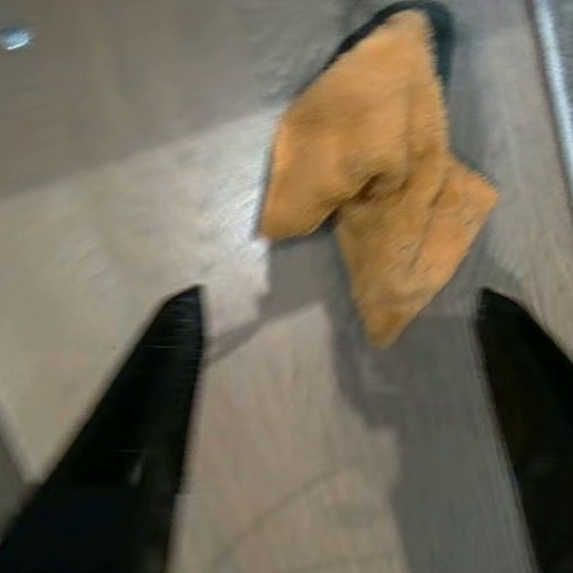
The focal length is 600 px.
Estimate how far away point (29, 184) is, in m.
0.364
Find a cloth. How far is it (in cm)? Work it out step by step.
Position in the image: (378, 183)
Edge pixels: (305, 87), (472, 243)
Span in the image = sqrt((472 - 305)^2 + (243 - 87)^2) = 229 px
Physical span: about 12.8 cm
Depth = focal length * physical span / span in the image = 600 * 12.8 / 229 = 33.5 cm
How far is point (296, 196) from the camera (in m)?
0.321
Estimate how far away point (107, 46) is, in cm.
34.0
